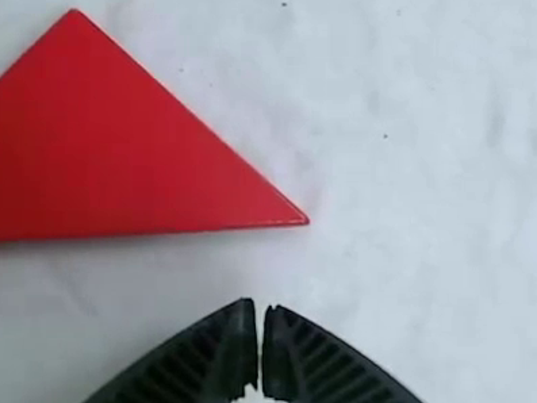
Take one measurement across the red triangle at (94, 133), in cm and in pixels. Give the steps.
Physical size ≈ 4.6 cm
Edges: (87, 17), (101, 237)
Size in pixels = √((101 - 87)² + (237 - 17)²) = 220 px
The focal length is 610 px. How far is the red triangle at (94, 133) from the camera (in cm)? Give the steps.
Depth = focal length · physical size / size in pixels = 610 · 4.6 / 220 = 12.8 cm
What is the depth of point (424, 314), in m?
0.144
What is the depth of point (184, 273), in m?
0.136
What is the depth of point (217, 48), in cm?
14.2
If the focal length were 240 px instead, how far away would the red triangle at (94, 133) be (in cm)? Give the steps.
Depth = focal length · physical size / size in pixels = 240 · 4.6 / 220 = 5.0 cm
